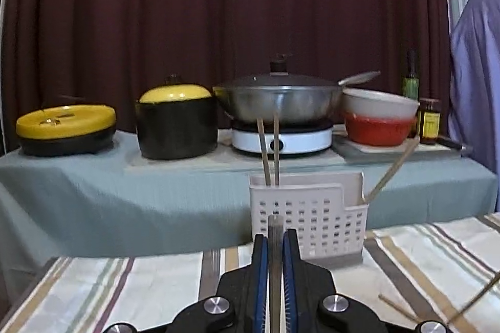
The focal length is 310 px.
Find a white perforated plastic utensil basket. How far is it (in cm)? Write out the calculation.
Pixel: (326, 209)
Endpoints: (251, 217), (367, 214)
Size in the image = sqrt((367 - 251)^2 + (217 - 214)^2) = 116 px
Real size ≈ 18.3 cm
Depth = focal length * real size / size in the image = 310 * 18.3 / 116 = 48.9 cm
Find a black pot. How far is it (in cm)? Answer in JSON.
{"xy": [175, 114], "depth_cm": 69.7}
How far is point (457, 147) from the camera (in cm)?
78.6
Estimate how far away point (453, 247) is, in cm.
52.1
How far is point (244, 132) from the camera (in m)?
0.724
